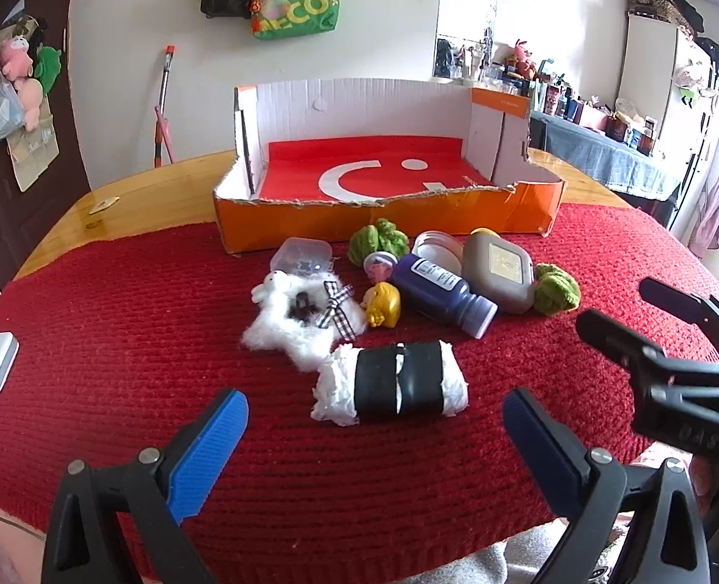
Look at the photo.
Seen from the camera, which is farther off, the surface at 136,355 or the white roll near 389,390? Answer: The surface at 136,355.
Camera distance of the surface at 289,188? Measure in centimeters. Round it. Answer: 30 cm.
For this image, determine the depth of the surface at 217,482. Measure in centimeters. Round it. Answer: 10 cm.
Of the surface at 559,229 and the surface at 311,75, which sits deeper in the scene? Answer: The surface at 311,75.
Estimate depth: the surface at 519,510. Measure in centimeters. Round it. Answer: 9 cm.
Compute the depth of the surface at 451,219 in camera coordinates. Measure in centimeters. Round it. Answer: 22 cm.
What's the spatial distance between the surface at 519,510 and the white roll near 389,390? Measure in centimeters. Round it. Answer: 8 cm.
How far is the surface at 559,229 located from the surface at 451,219? Measure in centimeters. Round it. Answer: 14 cm.
